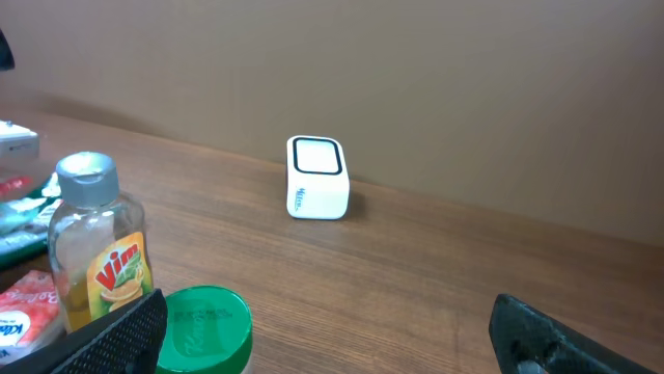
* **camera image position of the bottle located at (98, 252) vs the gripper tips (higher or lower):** Higher
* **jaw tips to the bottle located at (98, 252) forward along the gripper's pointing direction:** 10.5 centimeters
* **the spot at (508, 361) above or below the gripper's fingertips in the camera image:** Below
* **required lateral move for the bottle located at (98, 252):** Left
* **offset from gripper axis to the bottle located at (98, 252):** Left 14.9 centimeters, then down 5.7 centimeters
